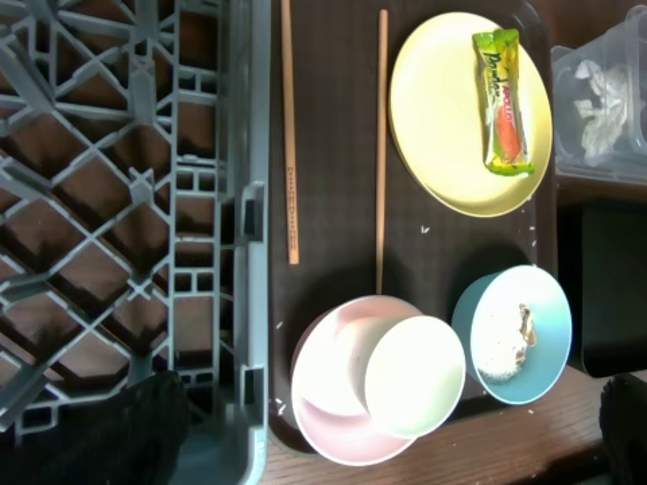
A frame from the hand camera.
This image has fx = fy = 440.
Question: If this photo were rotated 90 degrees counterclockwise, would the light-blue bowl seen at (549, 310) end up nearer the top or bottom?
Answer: top

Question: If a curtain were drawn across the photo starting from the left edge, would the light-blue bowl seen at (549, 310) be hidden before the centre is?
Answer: no

